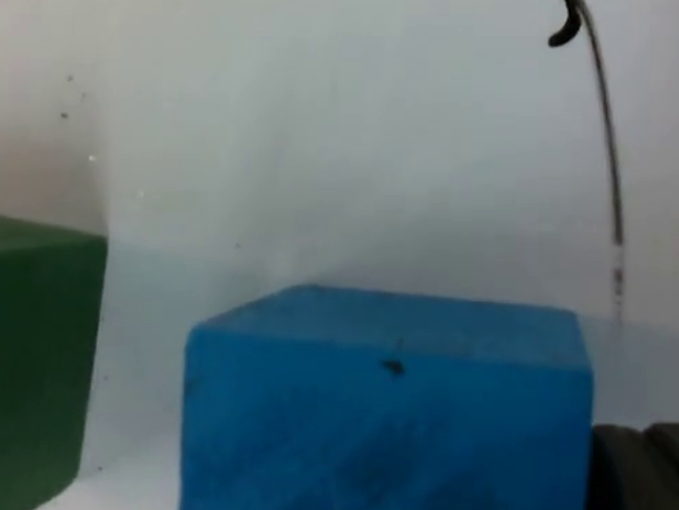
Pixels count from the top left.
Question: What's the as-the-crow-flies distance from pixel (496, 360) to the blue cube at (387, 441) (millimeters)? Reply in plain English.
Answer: Straight-line distance, pixel (496, 360) to the blue cube at (387, 441): 16 millimeters.

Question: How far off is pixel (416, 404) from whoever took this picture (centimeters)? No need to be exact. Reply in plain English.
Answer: Looking through the camera, pixel (416, 404) is about 10 centimeters away.

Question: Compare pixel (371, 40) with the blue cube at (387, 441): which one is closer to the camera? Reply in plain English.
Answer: Comparing pixel (371, 40) with the blue cube at (387, 441), the nearer to the camera is the blue cube at (387, 441).

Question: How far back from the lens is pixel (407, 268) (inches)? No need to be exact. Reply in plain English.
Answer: From the viewpoint of this photo, pixel (407, 268) is 6 inches away.

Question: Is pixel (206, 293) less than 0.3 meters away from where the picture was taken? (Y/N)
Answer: Y

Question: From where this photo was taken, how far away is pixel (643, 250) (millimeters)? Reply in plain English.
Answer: Pixel (643, 250) sits 145 millimeters from the camera.

